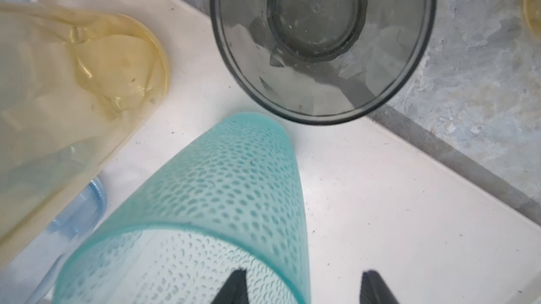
1. What's the sideways correction so the jaws line up with the tray located at (466, 260), in inches? Digits only. Positive means right.
4.8
2. What advance is still needed to bring the fingertips level with the tray located at (466, 260), in inches? Digits only.
3.8
